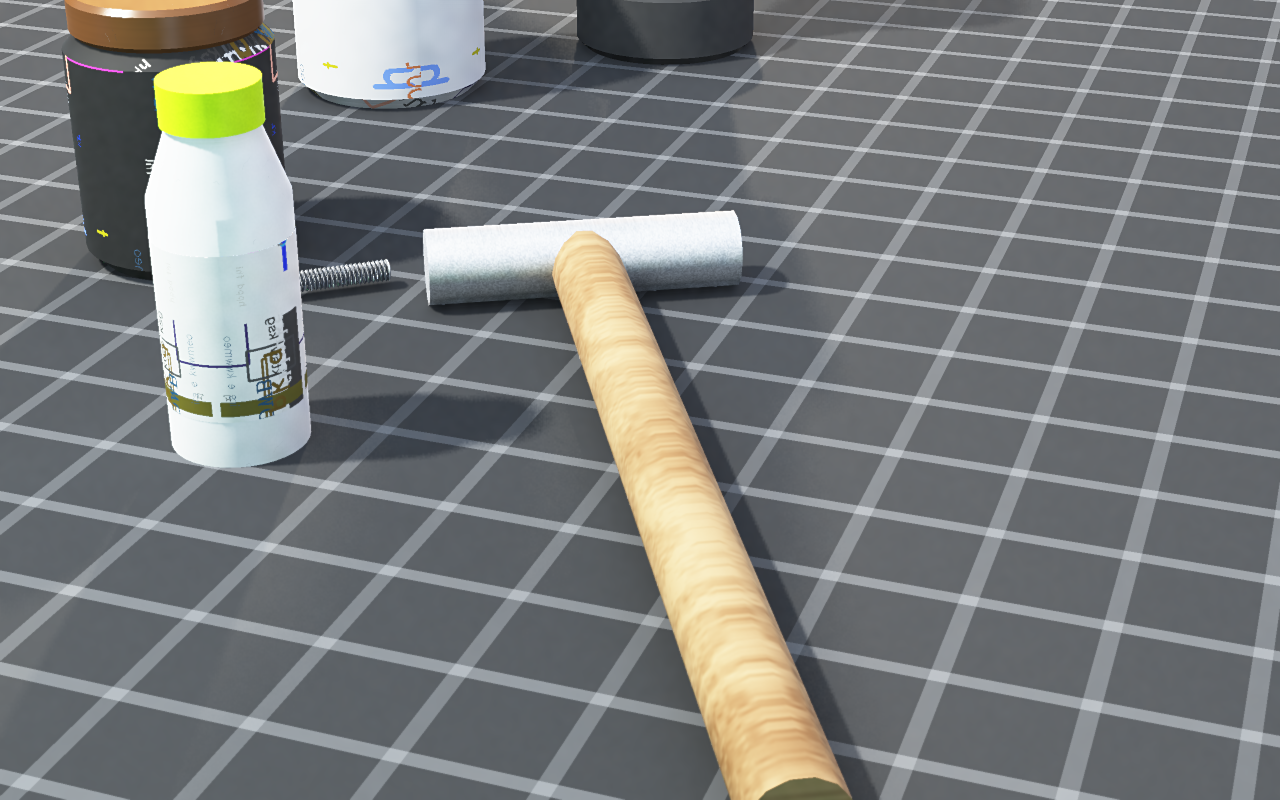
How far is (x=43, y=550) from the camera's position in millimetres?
566

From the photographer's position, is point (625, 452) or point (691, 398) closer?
point (625, 452)

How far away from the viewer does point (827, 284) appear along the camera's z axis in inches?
28.96

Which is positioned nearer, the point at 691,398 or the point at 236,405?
the point at 236,405

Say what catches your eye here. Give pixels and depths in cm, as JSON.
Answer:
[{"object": "hammer", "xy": [663, 467], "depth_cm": 55.8}]

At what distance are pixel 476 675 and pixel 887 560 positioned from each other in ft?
0.402

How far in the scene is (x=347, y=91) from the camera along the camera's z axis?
90.7cm

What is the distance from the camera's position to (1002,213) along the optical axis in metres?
0.799

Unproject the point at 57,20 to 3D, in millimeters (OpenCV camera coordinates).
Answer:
(-296, -193, 1041)

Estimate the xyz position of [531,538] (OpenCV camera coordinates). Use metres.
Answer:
(-0.030, 0.039, 0.573)

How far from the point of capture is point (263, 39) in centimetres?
72.4

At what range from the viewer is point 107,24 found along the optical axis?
69.5cm

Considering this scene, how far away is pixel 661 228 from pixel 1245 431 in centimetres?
21.0

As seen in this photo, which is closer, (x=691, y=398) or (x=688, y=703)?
(x=688, y=703)

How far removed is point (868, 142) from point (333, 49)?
0.239 metres

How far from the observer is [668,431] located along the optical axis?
576 mm

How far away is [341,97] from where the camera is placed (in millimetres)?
910

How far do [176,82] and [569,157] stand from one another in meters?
0.300
